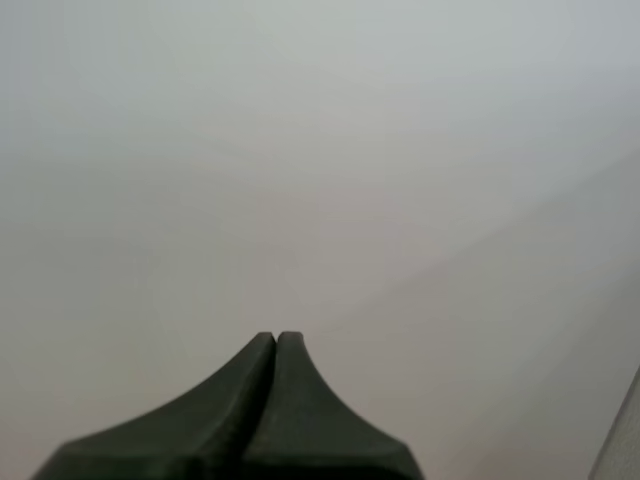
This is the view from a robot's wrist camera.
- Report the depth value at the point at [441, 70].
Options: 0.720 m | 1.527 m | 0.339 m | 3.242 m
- 0.339 m
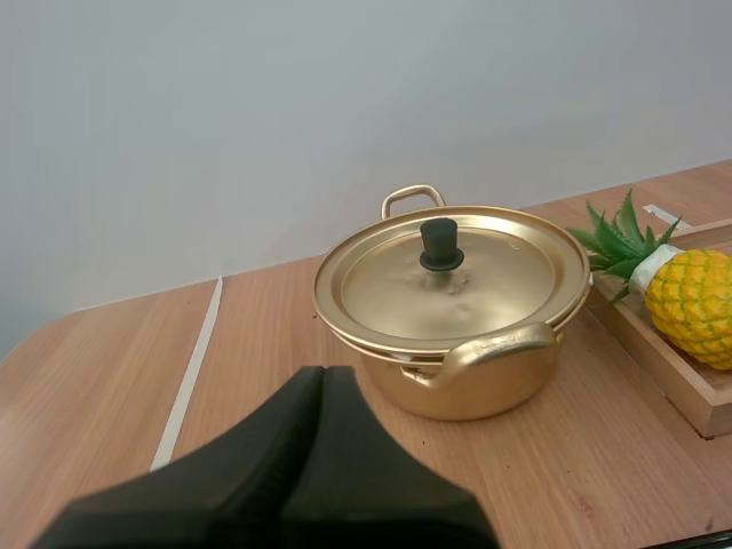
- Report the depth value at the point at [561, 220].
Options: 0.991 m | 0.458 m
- 0.458 m
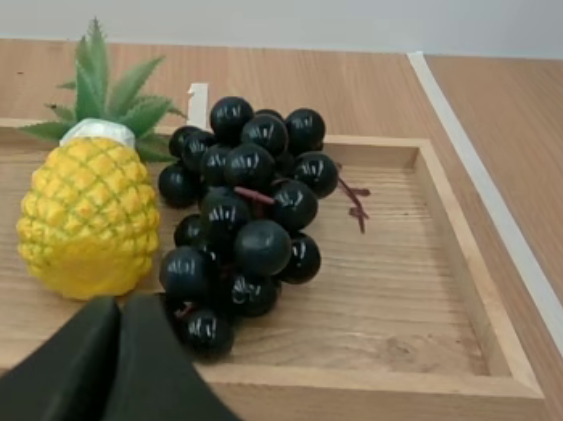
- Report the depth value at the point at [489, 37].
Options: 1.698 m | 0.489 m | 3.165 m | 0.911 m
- 0.489 m
